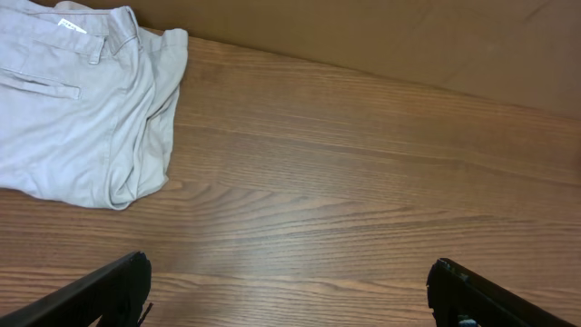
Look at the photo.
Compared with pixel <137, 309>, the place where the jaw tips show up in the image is higher.
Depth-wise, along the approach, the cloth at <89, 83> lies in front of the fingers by 33.4 cm.
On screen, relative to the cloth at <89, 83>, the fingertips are lower.
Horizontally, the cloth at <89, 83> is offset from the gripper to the left.
